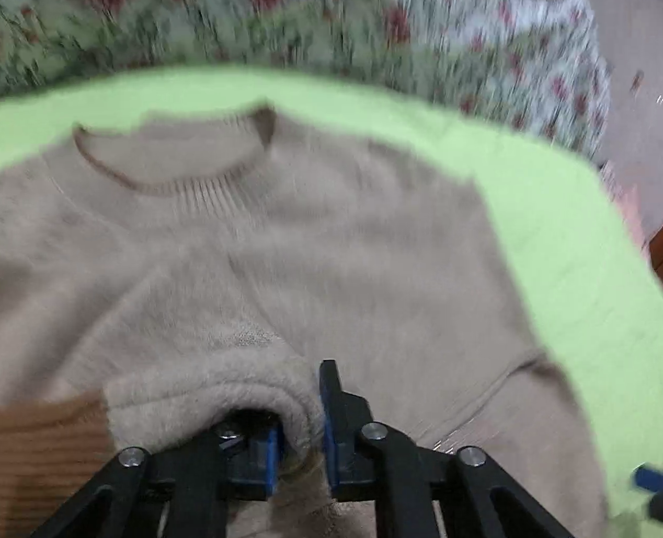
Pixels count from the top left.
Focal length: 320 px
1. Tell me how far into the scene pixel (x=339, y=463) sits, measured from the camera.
From where the picture was taken, pixel (x=339, y=463) is about 7.0 centimetres away.
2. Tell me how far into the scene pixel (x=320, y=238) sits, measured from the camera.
From where the picture was taken, pixel (x=320, y=238) is about 17.2 centimetres away.
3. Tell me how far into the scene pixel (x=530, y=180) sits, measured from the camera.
From where the picture was taken, pixel (x=530, y=180) is about 34.2 centimetres away.
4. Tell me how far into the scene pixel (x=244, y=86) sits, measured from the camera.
From where the picture was taken, pixel (x=244, y=86) is about 22.3 centimetres away.
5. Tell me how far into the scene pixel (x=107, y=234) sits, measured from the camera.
From where the picture was taken, pixel (x=107, y=234) is about 13.0 centimetres away.
